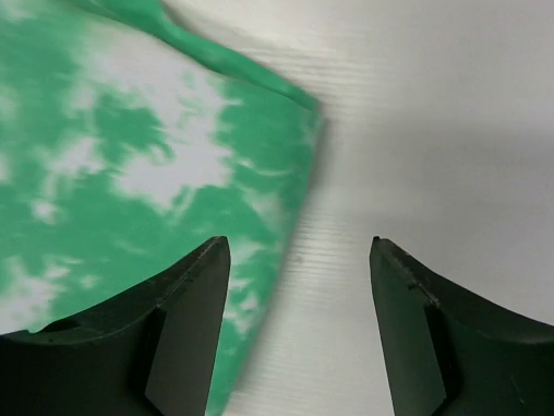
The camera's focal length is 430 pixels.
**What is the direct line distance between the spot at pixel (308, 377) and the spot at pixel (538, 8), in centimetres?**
Just about 24.8 centimetres.

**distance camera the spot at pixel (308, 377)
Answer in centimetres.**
27.6 centimetres or so.

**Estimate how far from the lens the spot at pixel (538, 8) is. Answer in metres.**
Around 0.207 metres.

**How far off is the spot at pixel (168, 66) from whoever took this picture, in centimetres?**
Looks like 22.8 centimetres.

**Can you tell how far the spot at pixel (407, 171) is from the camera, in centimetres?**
I'd say 23.7 centimetres.

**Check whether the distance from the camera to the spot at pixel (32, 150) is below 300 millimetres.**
Yes

